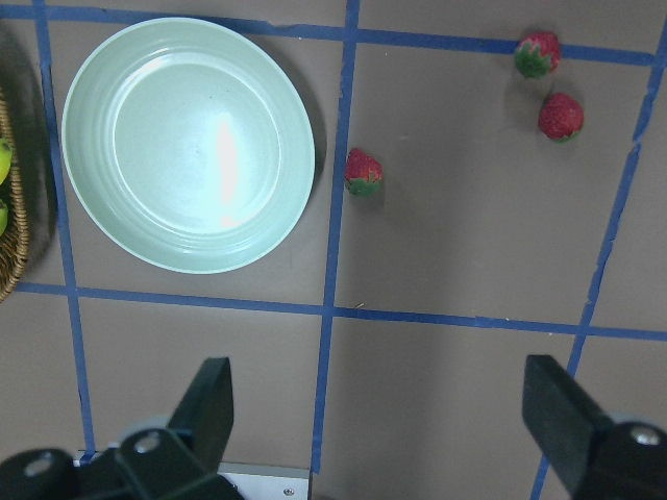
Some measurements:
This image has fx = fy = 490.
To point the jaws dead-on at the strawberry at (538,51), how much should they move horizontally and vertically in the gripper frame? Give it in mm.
Go 123 mm to the right and 137 mm up.
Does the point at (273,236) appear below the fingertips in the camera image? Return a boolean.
False.
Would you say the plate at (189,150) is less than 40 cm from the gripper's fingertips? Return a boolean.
true
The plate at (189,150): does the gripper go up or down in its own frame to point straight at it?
In the end effector's frame, the vertical direction toward the plate at (189,150) is up.
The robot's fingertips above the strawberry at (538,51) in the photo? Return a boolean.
False.
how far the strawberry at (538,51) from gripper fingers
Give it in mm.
287 mm away.
